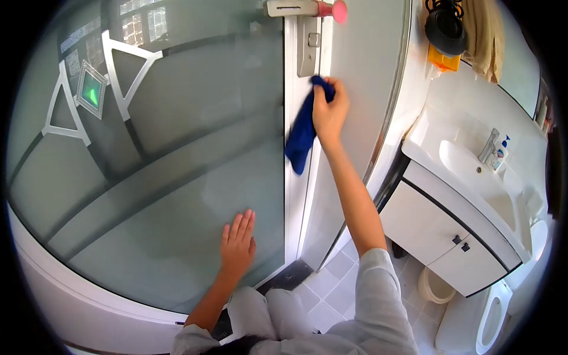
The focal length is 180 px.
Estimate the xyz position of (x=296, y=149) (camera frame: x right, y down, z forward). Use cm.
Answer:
(2.3, -4.1, 30.9)

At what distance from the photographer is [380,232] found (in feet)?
0.92

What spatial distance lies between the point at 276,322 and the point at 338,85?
738mm

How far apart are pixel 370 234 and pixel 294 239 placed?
17.74 inches

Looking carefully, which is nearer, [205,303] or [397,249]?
[205,303]

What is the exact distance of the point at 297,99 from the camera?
0.29 m

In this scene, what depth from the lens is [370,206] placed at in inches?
11.16

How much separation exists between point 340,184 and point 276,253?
48.2cm

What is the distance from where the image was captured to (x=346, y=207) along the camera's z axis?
0.30m

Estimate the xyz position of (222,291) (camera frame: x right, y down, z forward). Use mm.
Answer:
(-132, 259, 324)

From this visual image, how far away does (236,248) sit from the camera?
0.37 meters

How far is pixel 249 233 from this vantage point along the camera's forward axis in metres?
0.39

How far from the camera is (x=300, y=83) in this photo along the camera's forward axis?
270 millimetres

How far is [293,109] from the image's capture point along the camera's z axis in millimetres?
297

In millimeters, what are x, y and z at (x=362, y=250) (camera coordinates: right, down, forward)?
(144, 139, 287)

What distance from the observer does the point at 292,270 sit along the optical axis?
85.9 centimetres

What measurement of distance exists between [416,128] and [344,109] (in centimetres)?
42.6

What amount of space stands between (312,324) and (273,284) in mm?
343

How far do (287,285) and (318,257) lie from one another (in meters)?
0.22
